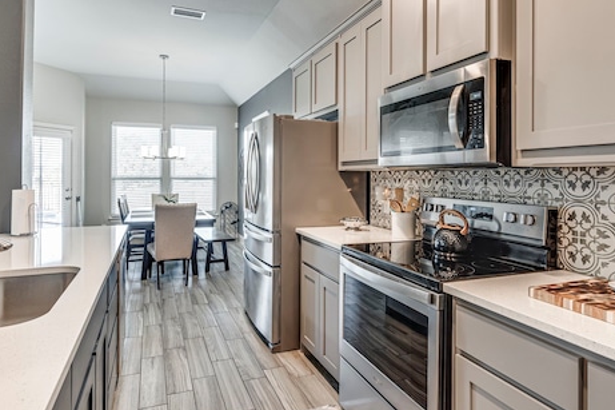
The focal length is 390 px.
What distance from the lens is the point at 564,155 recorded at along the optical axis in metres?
1.38

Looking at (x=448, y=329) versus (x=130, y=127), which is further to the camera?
(x=130, y=127)

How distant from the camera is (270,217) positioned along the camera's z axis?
9.34ft

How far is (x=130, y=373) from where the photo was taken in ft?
8.34

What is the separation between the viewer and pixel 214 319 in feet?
11.4

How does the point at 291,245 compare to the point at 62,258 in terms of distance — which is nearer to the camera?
the point at 62,258

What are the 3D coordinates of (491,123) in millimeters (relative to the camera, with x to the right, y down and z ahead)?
(706, -319, 1531)

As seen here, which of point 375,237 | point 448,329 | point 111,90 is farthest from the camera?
point 111,90

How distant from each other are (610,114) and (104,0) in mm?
3815

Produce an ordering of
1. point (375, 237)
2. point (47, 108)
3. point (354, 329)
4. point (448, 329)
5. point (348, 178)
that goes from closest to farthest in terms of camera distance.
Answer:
point (448, 329), point (354, 329), point (375, 237), point (348, 178), point (47, 108)

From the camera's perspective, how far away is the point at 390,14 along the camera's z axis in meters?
2.05

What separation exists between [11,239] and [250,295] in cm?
182

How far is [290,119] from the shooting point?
2805mm

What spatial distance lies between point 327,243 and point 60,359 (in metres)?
1.72

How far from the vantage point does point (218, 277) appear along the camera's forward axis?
4.79 metres

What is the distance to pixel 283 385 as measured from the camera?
8.20 ft

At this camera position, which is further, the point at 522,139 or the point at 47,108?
the point at 47,108

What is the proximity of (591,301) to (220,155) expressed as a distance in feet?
22.5

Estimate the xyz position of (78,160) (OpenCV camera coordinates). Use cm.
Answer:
(-371, -71, 600)

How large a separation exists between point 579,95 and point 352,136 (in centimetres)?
158

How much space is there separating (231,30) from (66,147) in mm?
3480

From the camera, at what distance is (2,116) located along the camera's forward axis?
2.17 metres

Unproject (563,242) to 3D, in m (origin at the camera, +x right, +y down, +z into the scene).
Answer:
(1.06, 0.15, 1.71)
